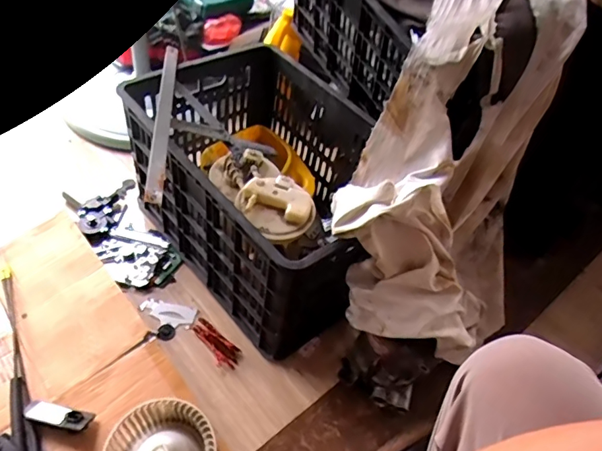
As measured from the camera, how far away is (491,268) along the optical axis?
1.03 metres

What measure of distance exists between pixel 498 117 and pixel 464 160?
0.293ft

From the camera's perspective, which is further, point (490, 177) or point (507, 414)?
point (490, 177)

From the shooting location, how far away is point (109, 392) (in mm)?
750

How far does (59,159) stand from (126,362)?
55.9 centimetres

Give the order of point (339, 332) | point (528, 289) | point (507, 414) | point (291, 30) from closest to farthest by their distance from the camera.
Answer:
point (507, 414), point (339, 332), point (528, 289), point (291, 30)

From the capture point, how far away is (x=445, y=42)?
763mm

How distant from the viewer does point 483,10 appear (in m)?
0.77

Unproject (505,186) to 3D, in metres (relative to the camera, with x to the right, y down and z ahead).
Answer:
(0.401, -0.076, 0.952)

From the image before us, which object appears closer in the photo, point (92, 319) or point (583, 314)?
point (92, 319)

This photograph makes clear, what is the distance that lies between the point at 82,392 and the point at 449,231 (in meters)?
0.61

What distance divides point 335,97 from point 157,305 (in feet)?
1.66

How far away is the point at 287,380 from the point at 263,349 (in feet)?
0.22

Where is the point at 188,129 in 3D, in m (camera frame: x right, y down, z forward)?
(-0.179, -0.153, 0.775)

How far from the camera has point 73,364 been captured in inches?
30.63

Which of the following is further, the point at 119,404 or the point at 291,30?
the point at 291,30

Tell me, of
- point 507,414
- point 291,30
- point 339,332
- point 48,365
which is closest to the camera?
point 507,414

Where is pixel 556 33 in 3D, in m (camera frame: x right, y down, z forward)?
(0.407, -0.305, 0.774)

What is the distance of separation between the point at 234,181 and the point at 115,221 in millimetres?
348

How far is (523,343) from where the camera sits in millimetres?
392

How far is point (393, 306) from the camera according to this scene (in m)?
0.69

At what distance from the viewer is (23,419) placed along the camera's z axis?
2.335ft

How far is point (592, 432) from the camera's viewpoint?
0.937 feet
